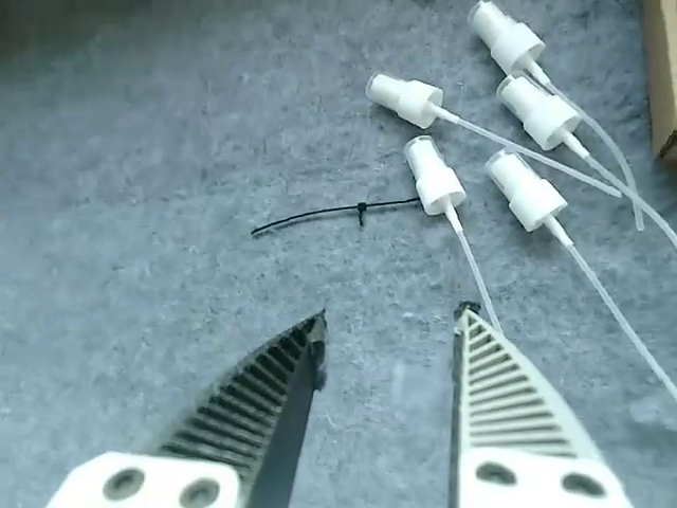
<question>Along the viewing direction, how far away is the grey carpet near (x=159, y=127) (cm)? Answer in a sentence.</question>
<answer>From the viewpoint of this photo, the grey carpet near (x=159, y=127) is 34.3 cm away.</answer>
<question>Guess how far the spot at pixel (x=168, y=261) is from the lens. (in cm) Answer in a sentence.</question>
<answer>Relative to the camera, the spot at pixel (x=168, y=261) sits at a depth of 32.4 cm.</answer>
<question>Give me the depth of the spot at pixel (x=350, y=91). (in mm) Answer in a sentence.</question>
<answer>Measured from the camera, the spot at pixel (x=350, y=91) is 291 mm away.</answer>
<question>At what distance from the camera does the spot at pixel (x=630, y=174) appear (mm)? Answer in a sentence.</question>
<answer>From the viewpoint of this photo, the spot at pixel (x=630, y=174) is 229 mm away.</answer>
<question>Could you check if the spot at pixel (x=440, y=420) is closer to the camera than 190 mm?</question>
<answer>No</answer>
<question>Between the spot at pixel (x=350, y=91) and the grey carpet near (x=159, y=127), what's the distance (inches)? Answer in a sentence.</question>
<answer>Measured in 3D, the distance from the spot at pixel (x=350, y=91) to the grey carpet near (x=159, y=127) is 5.7 in.</answer>
